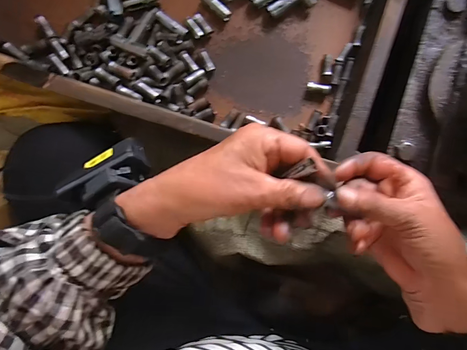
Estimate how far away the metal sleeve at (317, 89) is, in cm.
35.8
